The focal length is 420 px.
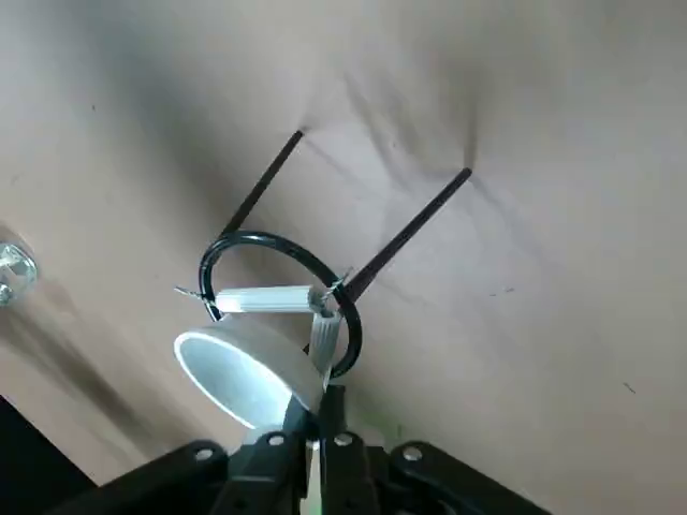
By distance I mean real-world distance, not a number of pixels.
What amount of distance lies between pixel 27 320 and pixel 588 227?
2.517ft

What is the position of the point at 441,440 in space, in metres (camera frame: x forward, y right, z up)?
(0.387, 0.090, -0.169)

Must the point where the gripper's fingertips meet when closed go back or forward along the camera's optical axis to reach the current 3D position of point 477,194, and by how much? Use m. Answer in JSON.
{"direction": "forward", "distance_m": 0.090}

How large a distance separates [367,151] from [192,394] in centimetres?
43.6

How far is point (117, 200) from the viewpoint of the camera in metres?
0.389

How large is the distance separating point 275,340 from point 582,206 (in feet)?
0.598

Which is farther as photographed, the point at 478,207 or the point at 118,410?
the point at 118,410

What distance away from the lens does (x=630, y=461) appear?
1.015ft

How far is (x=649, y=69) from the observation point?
18.3cm

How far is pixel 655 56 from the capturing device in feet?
0.591

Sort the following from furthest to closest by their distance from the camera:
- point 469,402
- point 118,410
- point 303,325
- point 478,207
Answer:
point 118,410 > point 469,402 > point 303,325 > point 478,207

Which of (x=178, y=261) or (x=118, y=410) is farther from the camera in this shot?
(x=118, y=410)

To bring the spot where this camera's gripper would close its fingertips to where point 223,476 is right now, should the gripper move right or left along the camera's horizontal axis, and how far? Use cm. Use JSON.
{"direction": "left", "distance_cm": 2.1}

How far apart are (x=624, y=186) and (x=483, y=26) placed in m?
0.108

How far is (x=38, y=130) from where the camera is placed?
0.381 meters

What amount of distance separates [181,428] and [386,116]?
582 mm

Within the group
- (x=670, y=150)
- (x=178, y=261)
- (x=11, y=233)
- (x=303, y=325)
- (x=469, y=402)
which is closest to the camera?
(x=670, y=150)

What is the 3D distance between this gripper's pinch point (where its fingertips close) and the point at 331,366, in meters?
0.016

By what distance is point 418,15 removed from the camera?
8.18 inches

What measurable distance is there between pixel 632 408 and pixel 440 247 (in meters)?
0.174

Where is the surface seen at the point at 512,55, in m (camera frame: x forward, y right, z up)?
(0.201, 0.082, 0.099)

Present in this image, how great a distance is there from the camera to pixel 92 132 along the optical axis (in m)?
0.353

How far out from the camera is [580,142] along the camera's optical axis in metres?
0.209

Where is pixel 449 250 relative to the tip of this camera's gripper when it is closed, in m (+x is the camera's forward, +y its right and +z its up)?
(0.118, 0.077, 0.060)

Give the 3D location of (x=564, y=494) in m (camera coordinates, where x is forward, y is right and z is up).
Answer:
(0.359, 0.191, -0.205)

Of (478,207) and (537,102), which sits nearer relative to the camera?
(537,102)

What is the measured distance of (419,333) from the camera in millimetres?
325
